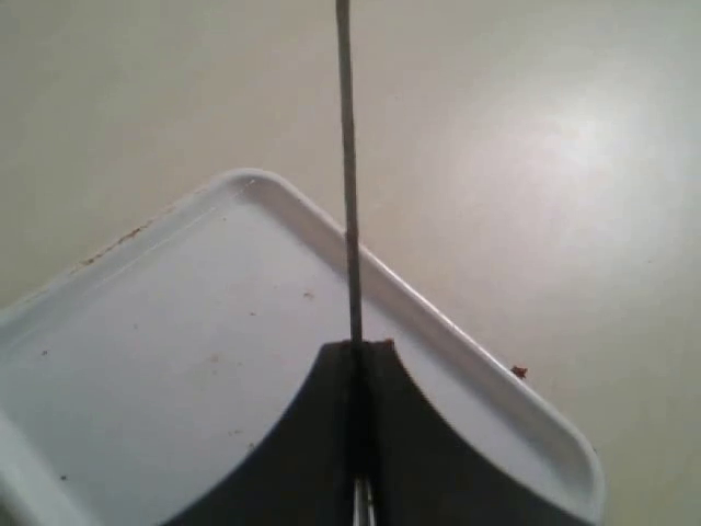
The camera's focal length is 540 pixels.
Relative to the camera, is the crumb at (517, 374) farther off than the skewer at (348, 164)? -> no
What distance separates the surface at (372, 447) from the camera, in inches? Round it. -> 4 inches
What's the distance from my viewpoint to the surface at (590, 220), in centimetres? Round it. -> 38 centimetres
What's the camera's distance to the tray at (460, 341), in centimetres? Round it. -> 29 centimetres
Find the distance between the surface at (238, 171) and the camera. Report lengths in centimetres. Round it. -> 32 centimetres
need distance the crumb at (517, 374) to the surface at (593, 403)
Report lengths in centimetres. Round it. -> 4 centimetres
